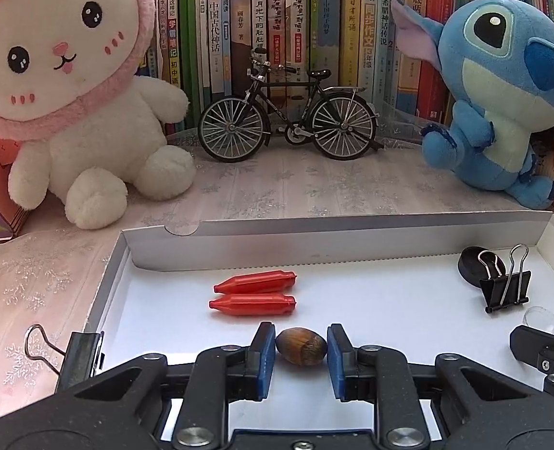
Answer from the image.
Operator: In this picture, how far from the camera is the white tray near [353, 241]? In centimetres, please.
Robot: 20.6 centimetres
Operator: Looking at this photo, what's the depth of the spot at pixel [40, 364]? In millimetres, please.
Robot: 157 millimetres
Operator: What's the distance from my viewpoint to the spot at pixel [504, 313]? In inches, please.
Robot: 7.0 inches
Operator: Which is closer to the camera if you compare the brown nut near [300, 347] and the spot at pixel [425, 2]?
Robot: the brown nut near [300, 347]
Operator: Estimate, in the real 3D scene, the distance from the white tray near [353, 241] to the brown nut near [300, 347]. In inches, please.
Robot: 3.1 inches
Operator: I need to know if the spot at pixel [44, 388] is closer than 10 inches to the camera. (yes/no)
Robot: yes
